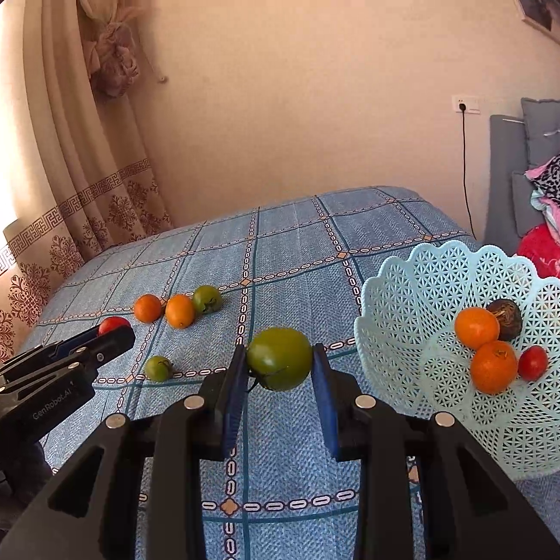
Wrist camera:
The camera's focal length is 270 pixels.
Input: To crop this photo so the green tomato at pixel (278,354) is cut out but the small red tomato at pixel (110,323) stays in, which side should be trimmed: right or left?
Output: right
Input: Would a person facing the camera see the dark fruit at pixel (498,309) to the left of the small red tomato at pixel (110,323)?
Output: yes
Input: If this photo were mirrored horizontally, would the dark fruit at pixel (498,309) appear to the left or right of the green tomato at pixel (278,354)?
Output: left
